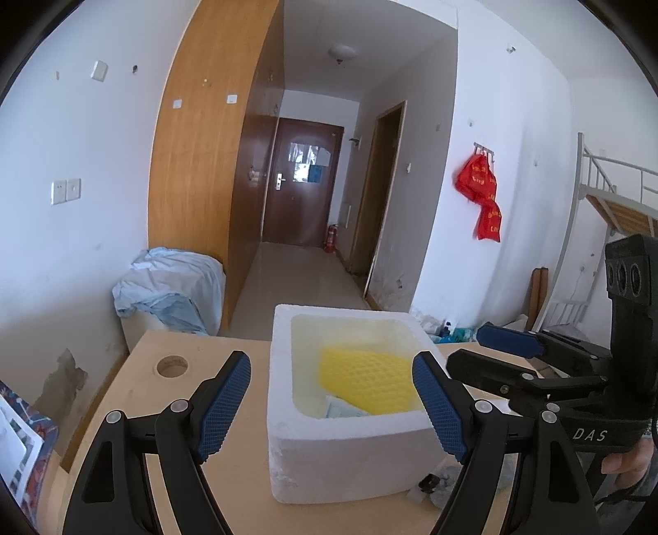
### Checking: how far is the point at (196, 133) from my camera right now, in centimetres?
The depth is 113.4 centimetres.

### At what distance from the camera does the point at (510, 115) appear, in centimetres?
Somewhere near 122.9 centimetres.

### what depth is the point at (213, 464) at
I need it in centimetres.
I'd say 22.3 centimetres.

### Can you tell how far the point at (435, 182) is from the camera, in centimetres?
Somewhere near 148.7 centimetres.

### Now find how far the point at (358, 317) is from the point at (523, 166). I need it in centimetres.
About 213.3 centimetres apart.

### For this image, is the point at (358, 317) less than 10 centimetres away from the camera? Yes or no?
No

